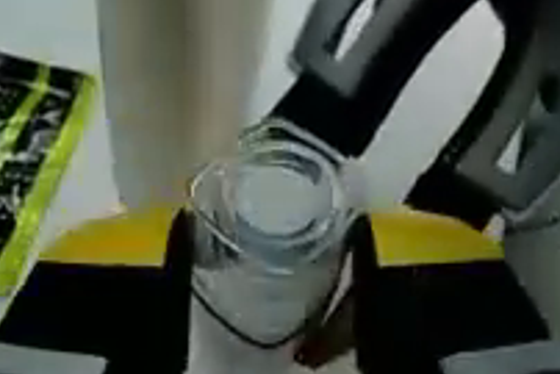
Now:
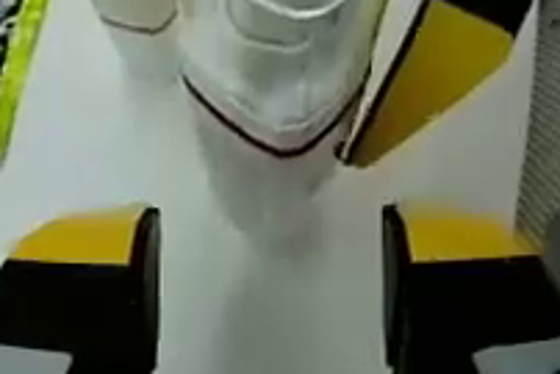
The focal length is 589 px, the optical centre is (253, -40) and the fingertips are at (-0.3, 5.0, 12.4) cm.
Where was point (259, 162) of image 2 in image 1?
[239, 349]
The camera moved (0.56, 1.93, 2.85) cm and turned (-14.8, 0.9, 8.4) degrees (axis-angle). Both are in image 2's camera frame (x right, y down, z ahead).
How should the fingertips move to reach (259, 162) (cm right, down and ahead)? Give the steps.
In image 1: (239, 349)
Lens distortion: too large to triangulate
Estimated depth: about 10.8 cm
Right of the camera: about 0.1 cm
Down from the camera: about 3.9 cm
Offset = (right, down, depth) - fingertips = (0.1, 3.9, 10.8) - (-0.3, 5.0, 12.4) = (0.4, -1.1, -1.6) cm
Would closing now pinch that exact spot? maybe
